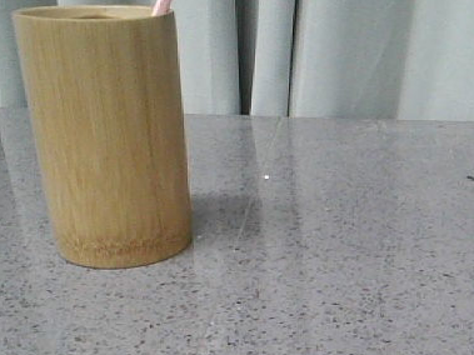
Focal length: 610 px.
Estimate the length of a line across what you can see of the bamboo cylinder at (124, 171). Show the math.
Physical size ≈ 15.0 cm
Endpoints: (97, 5), (140, 265)
Size in pixels = √((140 − 97)² + (265 − 5)²) = 264 px
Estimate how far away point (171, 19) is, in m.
0.311
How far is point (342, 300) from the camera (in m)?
0.314
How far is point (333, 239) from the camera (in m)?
0.382
